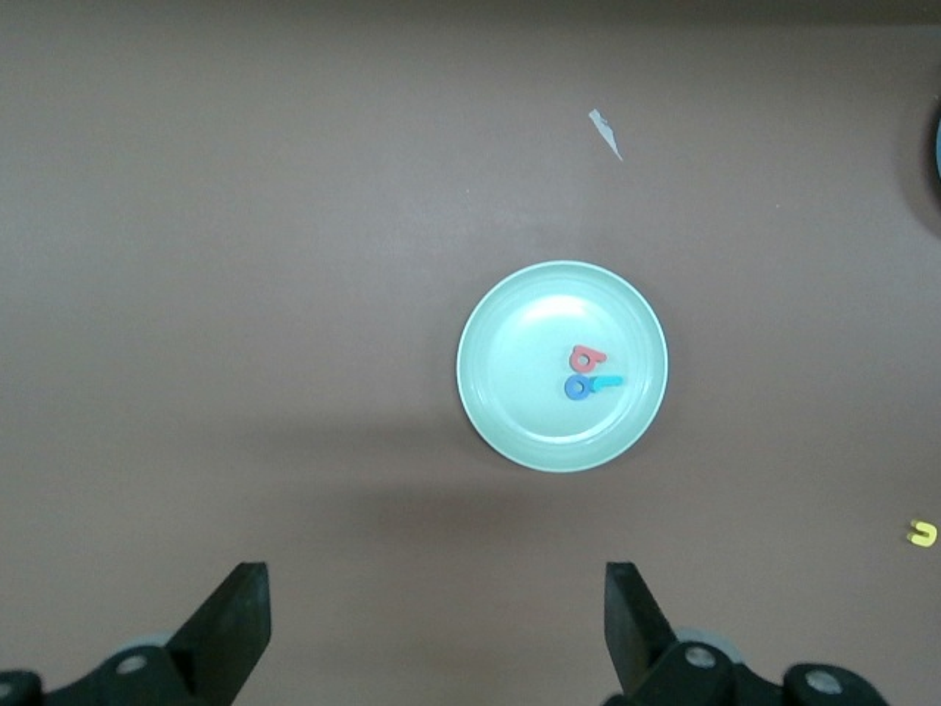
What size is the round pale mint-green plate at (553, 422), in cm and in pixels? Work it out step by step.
Actual span ≈ 20.0 cm
Edges: (562, 261), (562, 471)
Apparent span = 471 - 261 = 210 px
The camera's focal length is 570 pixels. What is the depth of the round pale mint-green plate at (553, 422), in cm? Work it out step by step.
Distance from the camera = focal length · actual span / apparent span = 570 · 20.0 / 210 = 54.3 cm
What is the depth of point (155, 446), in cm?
55.2
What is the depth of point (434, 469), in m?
0.563
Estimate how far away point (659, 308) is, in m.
0.558
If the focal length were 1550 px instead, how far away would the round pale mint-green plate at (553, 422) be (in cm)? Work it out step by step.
Distance from the camera = focal length · actual span / apparent span = 1550 · 20.0 / 210 = 147.6 cm
